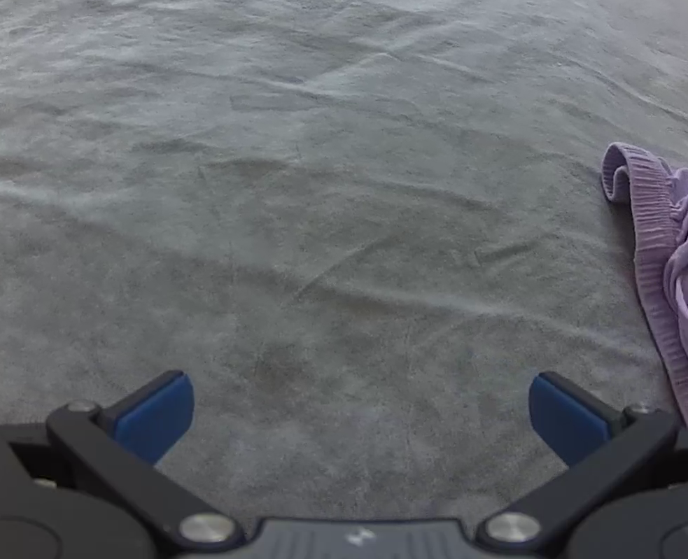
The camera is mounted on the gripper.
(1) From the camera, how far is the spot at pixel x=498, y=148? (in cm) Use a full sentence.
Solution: The spot at pixel x=498, y=148 has a depth from the camera of 27.8 centimetres.
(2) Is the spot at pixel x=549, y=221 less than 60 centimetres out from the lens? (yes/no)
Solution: Yes
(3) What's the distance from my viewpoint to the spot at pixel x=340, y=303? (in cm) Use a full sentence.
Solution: The z-distance from the camera to the spot at pixel x=340, y=303 is 21.1 centimetres.
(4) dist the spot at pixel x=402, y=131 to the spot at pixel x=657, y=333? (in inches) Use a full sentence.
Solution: distance from the spot at pixel x=402, y=131 to the spot at pixel x=657, y=333 is roughly 6.7 inches
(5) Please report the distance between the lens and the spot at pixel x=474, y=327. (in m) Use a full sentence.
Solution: From the viewpoint of this photo, the spot at pixel x=474, y=327 is 0.216 metres away.
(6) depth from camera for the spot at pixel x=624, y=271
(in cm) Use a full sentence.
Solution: The distance between the lens and the spot at pixel x=624, y=271 is 24.5 centimetres.
